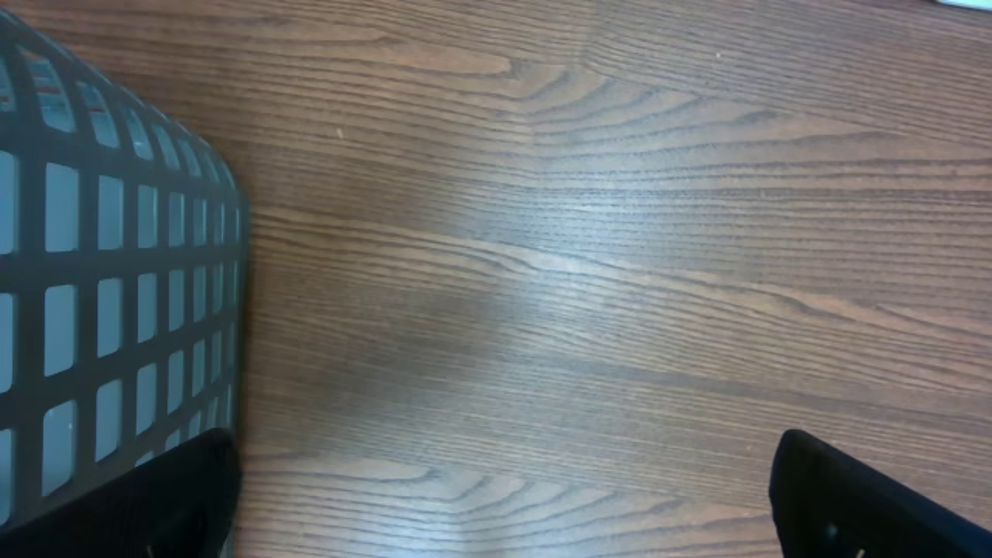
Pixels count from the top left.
Quick one: gripper-relative move to the grey plastic basket located at (x=126, y=206), all three components in metres? Format: JSON Use signs: + is right and up and forward.
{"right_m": -0.133, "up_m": 0.017, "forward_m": 0.101}
